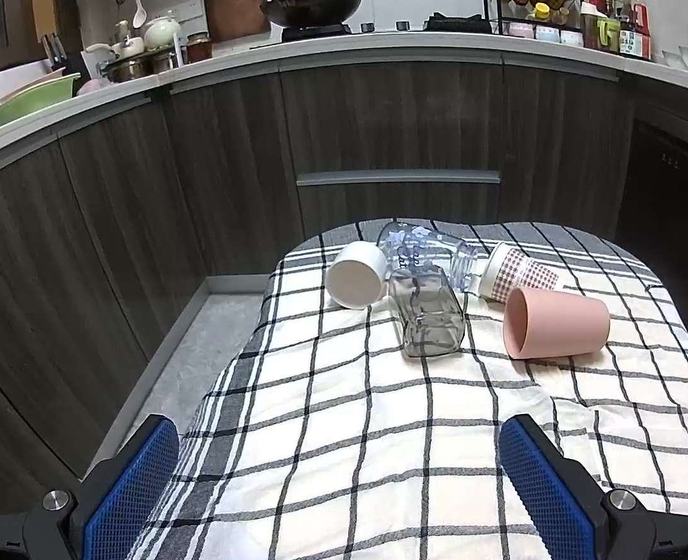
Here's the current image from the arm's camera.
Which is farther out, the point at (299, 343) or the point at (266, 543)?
the point at (299, 343)
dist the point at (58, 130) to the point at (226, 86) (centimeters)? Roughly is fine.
~50 cm
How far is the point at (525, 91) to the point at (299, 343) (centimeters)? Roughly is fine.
~91 cm
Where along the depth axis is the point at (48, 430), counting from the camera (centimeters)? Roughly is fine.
~59 cm
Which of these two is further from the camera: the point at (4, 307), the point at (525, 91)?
the point at (525, 91)
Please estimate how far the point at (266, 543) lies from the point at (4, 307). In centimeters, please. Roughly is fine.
~65 cm
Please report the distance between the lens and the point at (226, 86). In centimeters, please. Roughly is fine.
~97 cm
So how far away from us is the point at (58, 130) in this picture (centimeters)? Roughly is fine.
~62 cm
